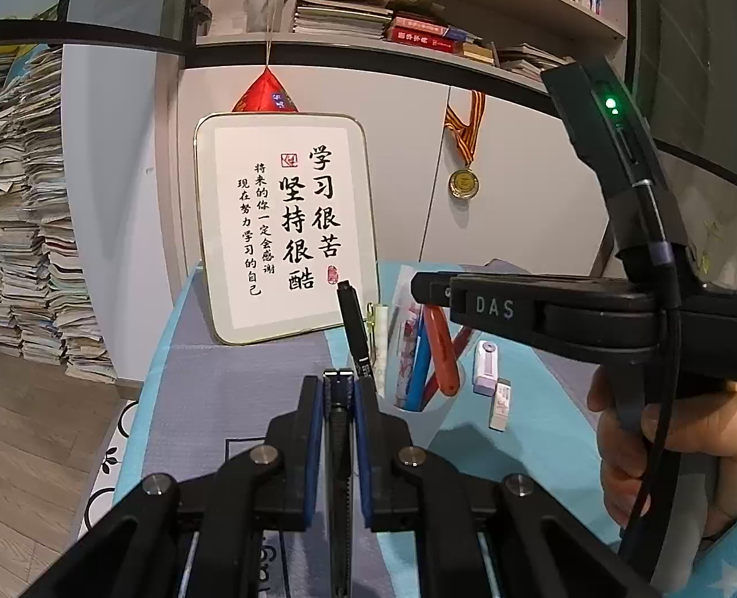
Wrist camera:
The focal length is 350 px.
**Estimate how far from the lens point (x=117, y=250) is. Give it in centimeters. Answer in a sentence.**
Measured from the camera, point (x=117, y=250) is 58.5 cm away.

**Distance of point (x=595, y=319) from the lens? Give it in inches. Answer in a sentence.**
From the viewpoint of this photo, point (x=595, y=319) is 3.0 in away.

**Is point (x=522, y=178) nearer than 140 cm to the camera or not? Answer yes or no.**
yes

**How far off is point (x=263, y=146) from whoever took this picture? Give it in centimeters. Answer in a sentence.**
Point (x=263, y=146) sits 32.8 cm from the camera.

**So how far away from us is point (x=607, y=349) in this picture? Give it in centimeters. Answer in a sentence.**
The distance between the lens and point (x=607, y=349) is 7.4 cm.

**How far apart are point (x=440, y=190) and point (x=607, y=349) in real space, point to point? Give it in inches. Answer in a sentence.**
The 3D distance between point (x=440, y=190) and point (x=607, y=349) comes to 26.4 in.

